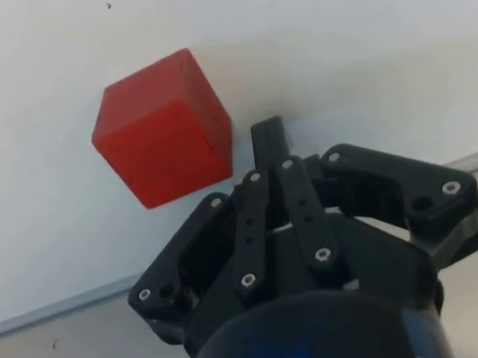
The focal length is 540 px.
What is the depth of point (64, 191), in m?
0.337
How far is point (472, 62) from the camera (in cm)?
27.4
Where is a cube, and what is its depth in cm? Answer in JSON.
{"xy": [165, 129], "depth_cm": 24.5}
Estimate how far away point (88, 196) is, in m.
0.340
